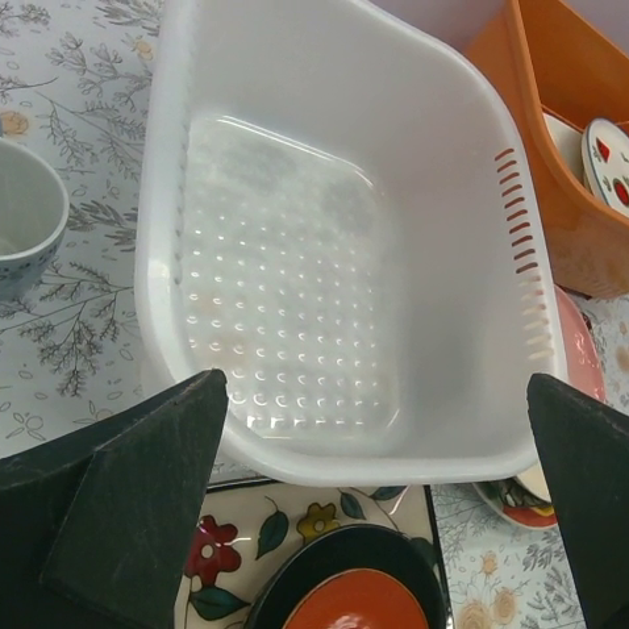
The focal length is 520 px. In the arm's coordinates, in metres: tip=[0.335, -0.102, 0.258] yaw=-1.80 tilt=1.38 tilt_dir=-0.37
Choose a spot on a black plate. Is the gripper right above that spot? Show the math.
Black plate: at (352, 546)
Going straight down, the gripper lands at: (244, 441)
Gap right in the picture ≈ 0.122 m
Gap up in the picture ≈ -0.033 m
Picture right, in the arm's axes = (cos(yaw), sin(yaw)) = (cos(-1.80), sin(-1.80)) = (-0.227, -0.974)
Picture up, in the arm's axes = (-sin(yaw), cos(yaw)) = (0.974, -0.227)
Move = gap right · picture right + gap up · picture up = 0.122 · (-0.227, -0.974) + (-0.033) · (0.974, -0.227) = (-0.060, -0.111) m
Target = tip + move = (0.335, -0.102) + (-0.060, -0.111) = (0.275, -0.213) m
Distance to move = √((-0.060)² + (-0.111)²) = 0.126 m
Lined up (within 0.02 m)? 0.126 ≥ 0.02, so no
